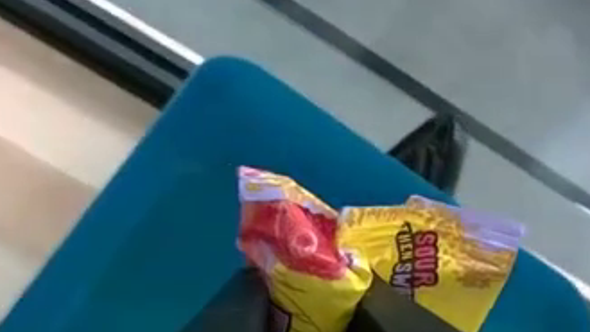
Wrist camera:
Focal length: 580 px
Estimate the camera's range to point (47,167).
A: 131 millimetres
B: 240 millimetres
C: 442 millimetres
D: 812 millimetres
B
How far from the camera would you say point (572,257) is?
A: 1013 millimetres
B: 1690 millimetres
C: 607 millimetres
B
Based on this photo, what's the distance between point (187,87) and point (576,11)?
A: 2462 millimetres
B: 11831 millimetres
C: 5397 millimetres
A
